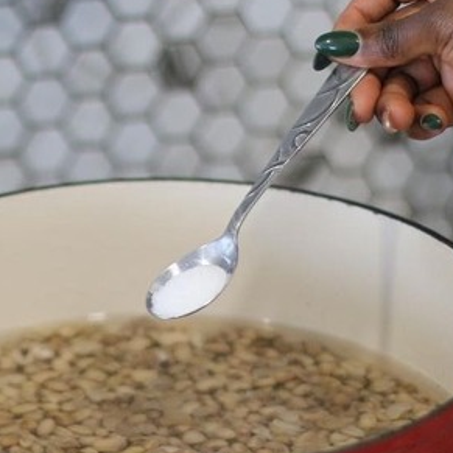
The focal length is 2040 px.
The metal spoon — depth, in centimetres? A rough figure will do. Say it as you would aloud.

seventy-five centimetres

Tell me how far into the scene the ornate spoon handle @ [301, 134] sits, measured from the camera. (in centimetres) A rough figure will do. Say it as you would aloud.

seventy-three centimetres

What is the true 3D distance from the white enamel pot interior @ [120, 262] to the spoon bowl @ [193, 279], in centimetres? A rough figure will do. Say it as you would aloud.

five centimetres

